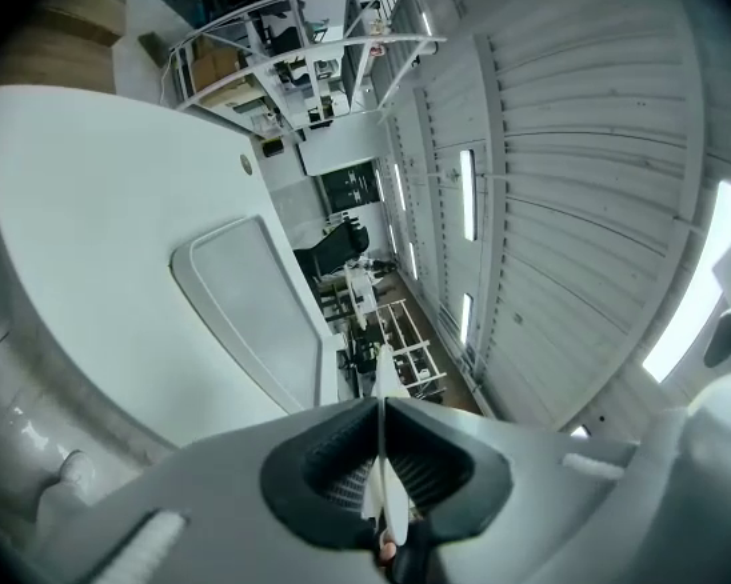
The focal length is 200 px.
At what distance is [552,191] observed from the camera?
115.2 centimetres

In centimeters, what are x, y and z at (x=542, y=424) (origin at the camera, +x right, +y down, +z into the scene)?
(224.5, 170.8, 170.8)

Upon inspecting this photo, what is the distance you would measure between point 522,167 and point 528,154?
0.485 ft

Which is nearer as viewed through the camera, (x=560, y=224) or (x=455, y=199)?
(x=560, y=224)

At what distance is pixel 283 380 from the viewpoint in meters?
0.283

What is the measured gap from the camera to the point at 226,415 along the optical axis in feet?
0.536

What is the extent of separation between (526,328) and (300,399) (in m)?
2.554

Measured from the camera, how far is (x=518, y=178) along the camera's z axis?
1.465 metres

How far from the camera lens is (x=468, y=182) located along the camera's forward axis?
1.794 meters

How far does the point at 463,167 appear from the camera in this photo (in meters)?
1.776

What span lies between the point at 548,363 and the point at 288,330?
2540mm

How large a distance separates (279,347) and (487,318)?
2.886 metres

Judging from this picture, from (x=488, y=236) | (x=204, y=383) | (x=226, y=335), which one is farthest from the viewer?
(x=488, y=236)

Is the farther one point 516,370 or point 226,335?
point 516,370

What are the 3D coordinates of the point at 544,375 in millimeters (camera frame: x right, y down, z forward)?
(2019, 937, 1660)

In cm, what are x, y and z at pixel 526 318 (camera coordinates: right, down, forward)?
(183.1, 28.4, 187.8)

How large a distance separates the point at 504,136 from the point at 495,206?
70.7cm

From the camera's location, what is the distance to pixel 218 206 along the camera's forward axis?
25.1cm

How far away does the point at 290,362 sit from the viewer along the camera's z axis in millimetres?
323

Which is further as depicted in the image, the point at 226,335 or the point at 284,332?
the point at 284,332

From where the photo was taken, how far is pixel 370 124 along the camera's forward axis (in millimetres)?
3439

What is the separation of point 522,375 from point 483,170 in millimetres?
2654

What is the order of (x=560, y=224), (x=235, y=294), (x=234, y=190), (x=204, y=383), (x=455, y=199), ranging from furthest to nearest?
1. (x=455, y=199)
2. (x=560, y=224)
3. (x=234, y=190)
4. (x=235, y=294)
5. (x=204, y=383)
